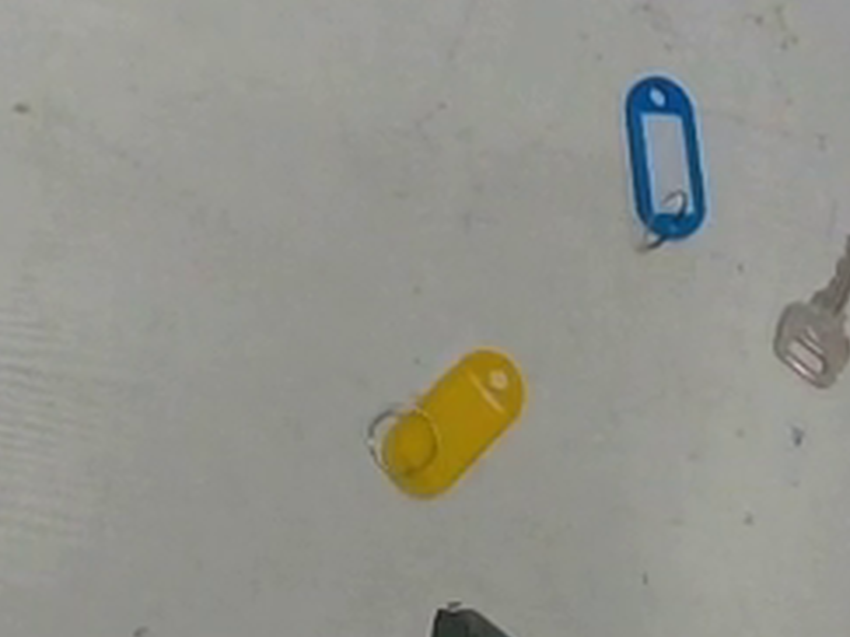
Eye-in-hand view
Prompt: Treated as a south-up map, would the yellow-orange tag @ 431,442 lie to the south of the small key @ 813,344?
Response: no

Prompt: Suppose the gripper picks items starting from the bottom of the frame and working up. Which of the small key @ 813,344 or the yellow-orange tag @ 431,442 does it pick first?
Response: the yellow-orange tag

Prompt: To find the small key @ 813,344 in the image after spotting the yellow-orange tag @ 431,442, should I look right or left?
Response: right

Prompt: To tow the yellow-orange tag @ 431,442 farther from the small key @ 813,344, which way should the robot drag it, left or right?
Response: left

